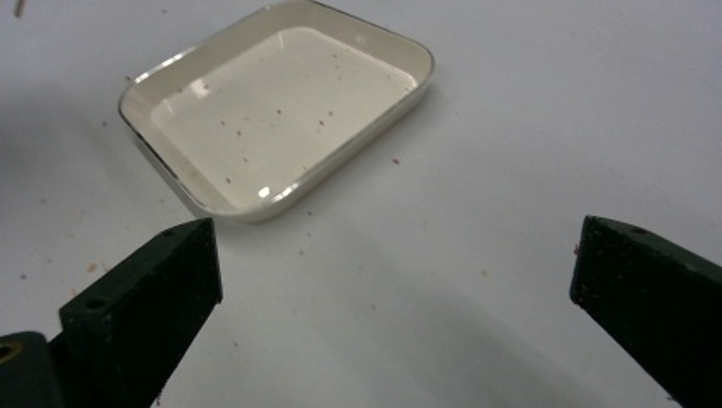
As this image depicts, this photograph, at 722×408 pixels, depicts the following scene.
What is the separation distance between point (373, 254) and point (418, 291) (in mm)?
25

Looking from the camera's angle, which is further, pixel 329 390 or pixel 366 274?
pixel 366 274

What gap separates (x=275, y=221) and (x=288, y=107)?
0.078 metres

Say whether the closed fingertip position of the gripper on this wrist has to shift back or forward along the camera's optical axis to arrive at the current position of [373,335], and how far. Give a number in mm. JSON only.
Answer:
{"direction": "forward", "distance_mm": 26}

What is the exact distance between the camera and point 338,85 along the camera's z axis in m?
0.225

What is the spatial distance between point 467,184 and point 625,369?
90mm

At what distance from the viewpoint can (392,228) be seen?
16.5cm

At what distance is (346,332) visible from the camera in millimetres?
140

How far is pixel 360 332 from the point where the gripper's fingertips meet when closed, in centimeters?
5.1

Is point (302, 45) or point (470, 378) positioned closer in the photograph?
point (470, 378)

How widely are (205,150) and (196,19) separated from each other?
17.0 cm

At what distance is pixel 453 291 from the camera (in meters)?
0.144

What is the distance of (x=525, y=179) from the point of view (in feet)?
0.559

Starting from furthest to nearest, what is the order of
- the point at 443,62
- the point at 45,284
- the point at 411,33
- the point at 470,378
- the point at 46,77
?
the point at 46,77 → the point at 411,33 → the point at 443,62 → the point at 45,284 → the point at 470,378

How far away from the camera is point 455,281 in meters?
0.146

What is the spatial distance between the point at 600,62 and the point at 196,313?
241 mm

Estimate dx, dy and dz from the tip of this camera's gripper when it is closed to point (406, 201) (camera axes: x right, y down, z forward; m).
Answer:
(0.012, -0.008, 0.060)

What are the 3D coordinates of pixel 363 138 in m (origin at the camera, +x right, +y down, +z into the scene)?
(0.002, -0.031, 0.177)

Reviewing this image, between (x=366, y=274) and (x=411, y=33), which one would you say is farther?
(x=411, y=33)

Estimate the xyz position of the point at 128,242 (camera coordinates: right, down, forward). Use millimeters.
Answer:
(-113, 19, 180)

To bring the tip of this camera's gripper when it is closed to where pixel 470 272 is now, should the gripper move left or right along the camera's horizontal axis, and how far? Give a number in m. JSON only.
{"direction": "right", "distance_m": 0.035}

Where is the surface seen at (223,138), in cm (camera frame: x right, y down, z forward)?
(-7.8, -3.7, 21.1)

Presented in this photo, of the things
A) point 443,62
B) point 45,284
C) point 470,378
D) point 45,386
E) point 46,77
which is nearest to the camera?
point 45,386

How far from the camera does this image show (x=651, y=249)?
0.069 meters

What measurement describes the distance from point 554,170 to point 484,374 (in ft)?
0.325

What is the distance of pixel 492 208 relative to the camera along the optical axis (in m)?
0.164

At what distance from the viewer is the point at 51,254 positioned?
0.182 metres
